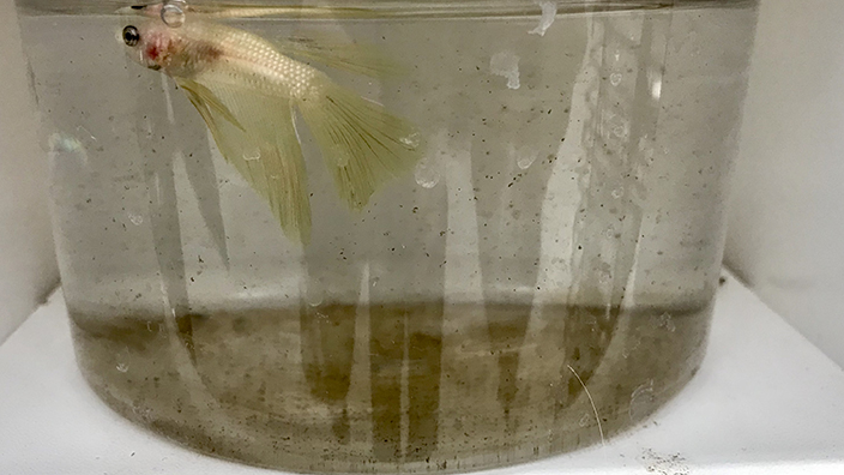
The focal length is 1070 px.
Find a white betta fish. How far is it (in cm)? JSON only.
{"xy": [269, 104], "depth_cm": 15.7}
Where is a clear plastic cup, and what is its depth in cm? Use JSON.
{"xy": [389, 108], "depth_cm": 15.8}
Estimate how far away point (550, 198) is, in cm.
16.8
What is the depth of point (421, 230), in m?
0.166
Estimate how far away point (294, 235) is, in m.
0.165
